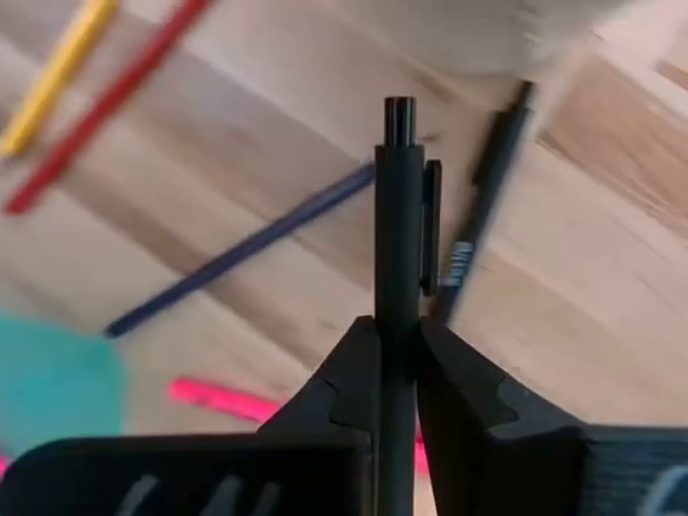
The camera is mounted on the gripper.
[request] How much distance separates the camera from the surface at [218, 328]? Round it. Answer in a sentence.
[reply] Judging by eye, the surface at [218, 328] is 8 inches from the camera.
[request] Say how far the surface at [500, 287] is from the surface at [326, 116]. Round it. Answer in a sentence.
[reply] In the real scene, the surface at [500, 287] and the surface at [326, 116] are separated by 4 inches, point to point.
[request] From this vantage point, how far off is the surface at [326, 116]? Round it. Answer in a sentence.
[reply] The surface at [326, 116] lies at roughly 8 inches from the camera.
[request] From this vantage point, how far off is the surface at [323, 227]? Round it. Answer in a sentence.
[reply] From the lens, the surface at [323, 227] is about 8 inches away.
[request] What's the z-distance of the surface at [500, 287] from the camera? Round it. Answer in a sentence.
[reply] The distance between the camera and the surface at [500, 287] comes out to 7 inches.
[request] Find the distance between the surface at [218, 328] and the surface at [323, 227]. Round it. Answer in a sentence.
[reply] The estimated distance from the surface at [323, 227] to the surface at [218, 328] is 3 inches.
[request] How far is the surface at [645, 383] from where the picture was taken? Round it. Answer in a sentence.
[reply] The photo places the surface at [645, 383] at a depth of 7 inches.
